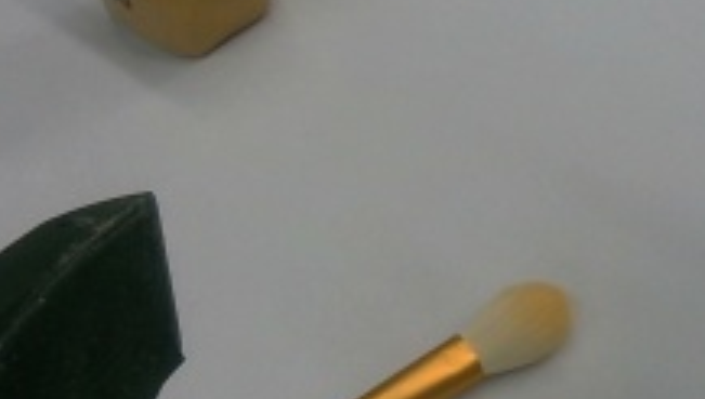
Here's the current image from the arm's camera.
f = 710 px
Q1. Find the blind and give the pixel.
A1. There isn't a blind in this view.

Q2. At what distance from the camera does point (300, 326) appear? Tell me briefly.
A2. About 0.24 m.

Q3. From the camera, how far is the brush at (404, 397)? Tell me briefly.
A3. Estimated at 0.21 m.

